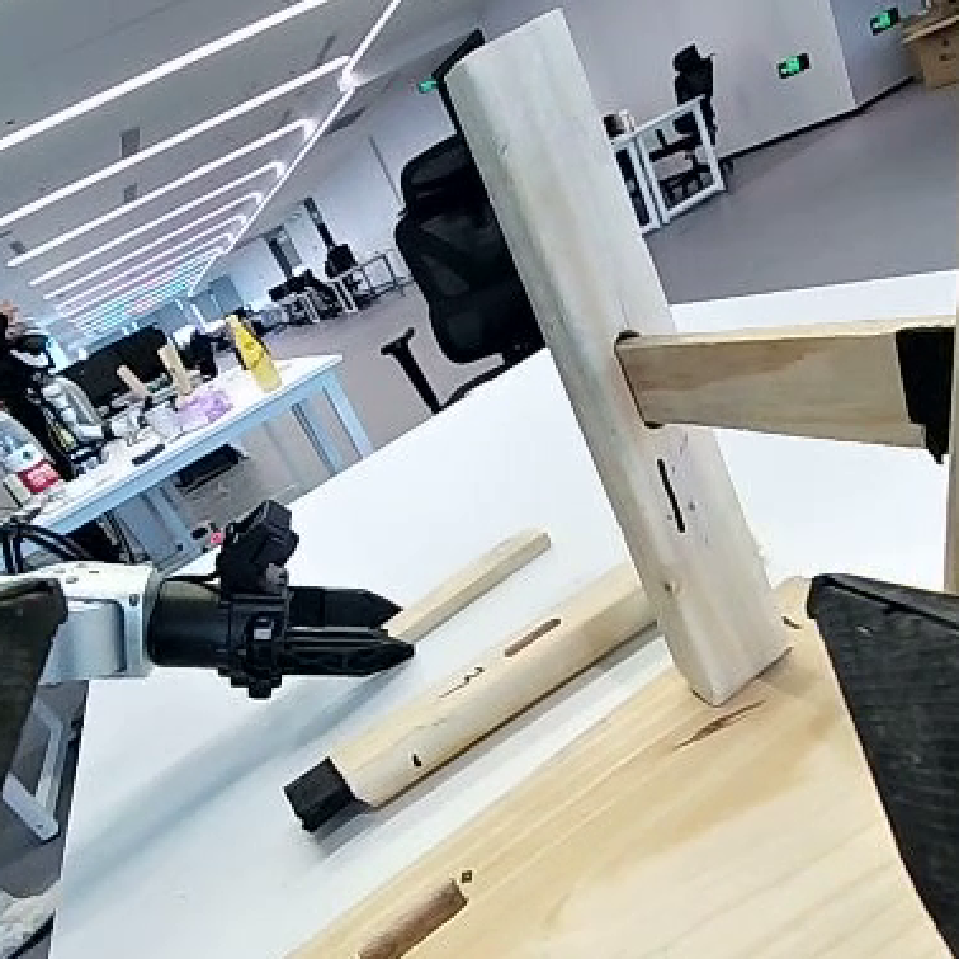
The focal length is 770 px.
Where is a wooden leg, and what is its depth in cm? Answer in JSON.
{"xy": [521, 92], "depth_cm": 21.7}
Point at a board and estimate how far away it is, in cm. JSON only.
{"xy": [688, 939], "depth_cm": 20.6}
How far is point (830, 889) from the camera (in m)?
0.199
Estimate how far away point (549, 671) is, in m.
0.348
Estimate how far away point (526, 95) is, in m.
0.218
